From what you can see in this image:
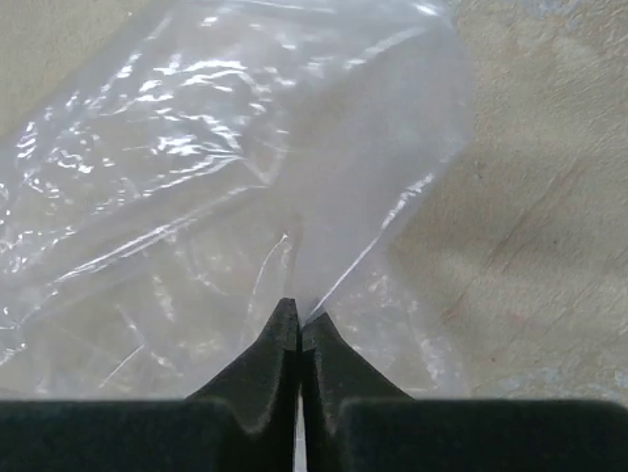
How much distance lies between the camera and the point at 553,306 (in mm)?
165

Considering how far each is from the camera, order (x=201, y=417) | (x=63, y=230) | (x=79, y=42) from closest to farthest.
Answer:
(x=201, y=417)
(x=79, y=42)
(x=63, y=230)

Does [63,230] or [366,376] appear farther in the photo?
[63,230]

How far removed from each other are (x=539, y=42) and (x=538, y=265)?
66 millimetres

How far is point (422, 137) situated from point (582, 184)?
48 millimetres

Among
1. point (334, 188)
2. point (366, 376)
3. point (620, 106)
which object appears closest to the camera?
point (366, 376)

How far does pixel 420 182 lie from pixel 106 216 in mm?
145

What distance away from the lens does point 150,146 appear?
20.9 cm

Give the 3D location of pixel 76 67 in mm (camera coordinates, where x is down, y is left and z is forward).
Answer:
(-69, 98, 211)

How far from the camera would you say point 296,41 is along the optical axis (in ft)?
0.555

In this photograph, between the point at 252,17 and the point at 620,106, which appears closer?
the point at 620,106

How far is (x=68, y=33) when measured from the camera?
206mm

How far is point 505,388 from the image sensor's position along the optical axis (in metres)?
0.182

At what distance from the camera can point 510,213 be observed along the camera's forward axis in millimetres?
161

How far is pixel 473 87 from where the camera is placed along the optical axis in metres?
0.153

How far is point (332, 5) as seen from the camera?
161 millimetres

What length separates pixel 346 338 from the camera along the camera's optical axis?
0.649 ft

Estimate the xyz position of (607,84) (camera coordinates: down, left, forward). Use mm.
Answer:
(-40, -78, 139)

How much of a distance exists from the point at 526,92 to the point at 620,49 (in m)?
0.024

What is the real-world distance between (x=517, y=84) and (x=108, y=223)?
17.9 centimetres

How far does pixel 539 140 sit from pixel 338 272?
3.10 inches

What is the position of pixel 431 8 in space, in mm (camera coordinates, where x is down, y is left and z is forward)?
(-65, -34, 150)

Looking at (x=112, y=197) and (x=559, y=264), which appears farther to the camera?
(x=112, y=197)
